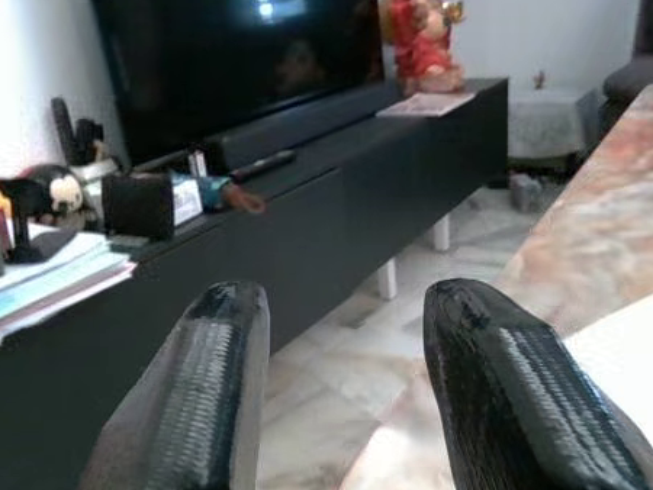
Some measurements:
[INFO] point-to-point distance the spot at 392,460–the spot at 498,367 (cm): 17.6
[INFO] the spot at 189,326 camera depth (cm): 7.4
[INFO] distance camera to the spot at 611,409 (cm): 6.4
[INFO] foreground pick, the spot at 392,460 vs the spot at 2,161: spot at 392,460
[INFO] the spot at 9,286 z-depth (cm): 70.6
